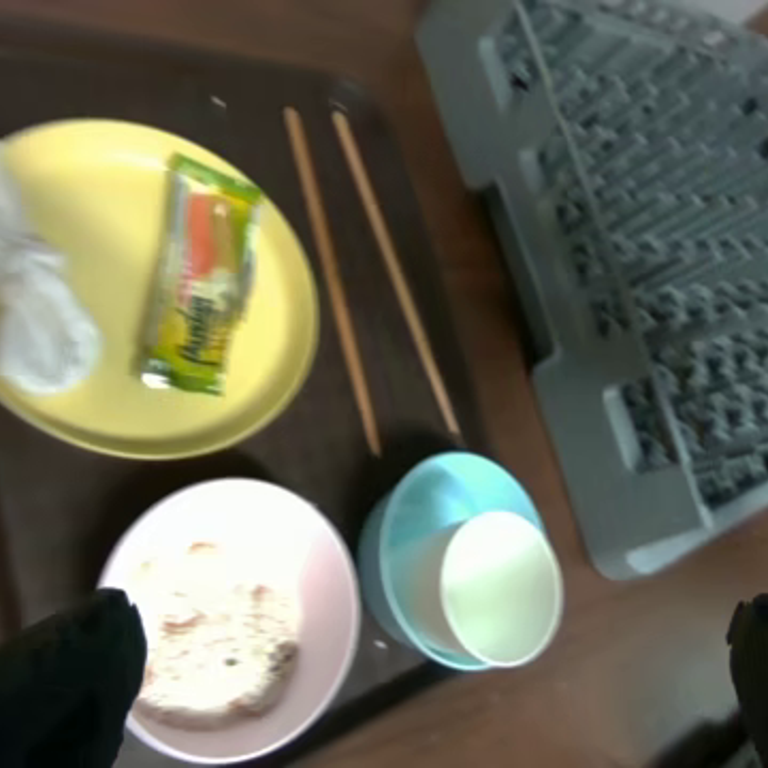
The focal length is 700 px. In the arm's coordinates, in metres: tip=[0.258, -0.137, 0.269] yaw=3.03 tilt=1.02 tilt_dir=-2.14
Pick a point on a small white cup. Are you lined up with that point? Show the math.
Small white cup: at (485, 579)
Where the gripper would land if lowered vertically: (58, 664)
Error right in the image ≈ 0.175 m
Error up in the image ≈ 0.045 m
Image right, in the arm's axes = (cos(yaw), sin(yaw)) = (cos(3.03), sin(3.03)) = (-0.994, 0.111)
Image up, in the arm's axes = (-sin(yaw), cos(yaw)) = (-0.111, -0.994)
Move = error right × image right + error up × image up = 0.175 × (-0.994, 0.111) + 0.045 × (-0.111, -0.994) = (-0.179, -0.025) m
Goal = tip + move = (0.258, -0.137) + (-0.179, -0.025) = (0.079, -0.162) m
Distance to move = √((-0.179)² + (-0.025)²) = 0.181 m
Lined up (within 0.02 m)? 0.181 ≥ 0.02, so no
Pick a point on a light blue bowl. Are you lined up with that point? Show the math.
Light blue bowl: at (457, 487)
Where the gripper would land if lowered vertically: (58, 664)
Error right in the image ≈ 0.201 m
Error up in the image ≈ 0.109 m
Image right, in the arm's axes = (cos(yaw), sin(yaw)) = (cos(3.03), sin(3.03)) = (-0.994, 0.111)
Image up, in the arm's axes = (-sin(yaw), cos(yaw)) = (-0.111, -0.994)
Move = error right × image right + error up × image up = 0.201 × (-0.994, 0.111) + 0.109 × (-0.111, -0.994) = (-0.212, -0.086) m
Goal = tip + move = (0.258, -0.137) + (-0.212, -0.086) = (0.046, -0.223) m
Distance to move = √((-0.212)² + (-0.086)²) = 0.229 m
Lined up (within 0.02 m)? 0.229 ≥ 0.02, so no
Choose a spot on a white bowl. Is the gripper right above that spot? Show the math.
White bowl: at (244, 515)
Where the gripper would land if lowered vertically: (58, 664)
Error right in the image ≈ 0.066 m
Error up in the image ≈ 0.071 m
Image right, in the arm's axes = (cos(yaw), sin(yaw)) = (cos(3.03), sin(3.03)) = (-0.994, 0.111)
Image up, in the arm's axes = (-sin(yaw), cos(yaw)) = (-0.111, -0.994)
Move = error right × image right + error up × image up = 0.066 × (-0.994, 0.111) + 0.071 × (-0.111, -0.994) = (-0.073, -0.063) m
Goal = tip + move = (0.258, -0.137) + (-0.073, -0.063) = (0.185, -0.200) m
Distance to move = √((-0.073)² + (-0.063)²) = 0.096 m
Lined up (within 0.02 m)? 0.096 ≥ 0.02, so no
